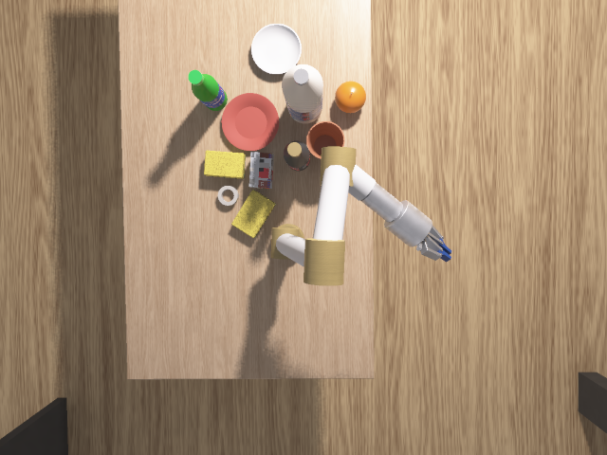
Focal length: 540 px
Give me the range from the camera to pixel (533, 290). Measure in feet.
6.6
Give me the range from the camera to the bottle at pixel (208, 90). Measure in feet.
4.0
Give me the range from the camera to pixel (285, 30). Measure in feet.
4.4
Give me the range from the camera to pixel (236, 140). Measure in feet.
4.5
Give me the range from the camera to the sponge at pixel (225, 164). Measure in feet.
4.4
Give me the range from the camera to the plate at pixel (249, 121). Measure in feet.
4.5
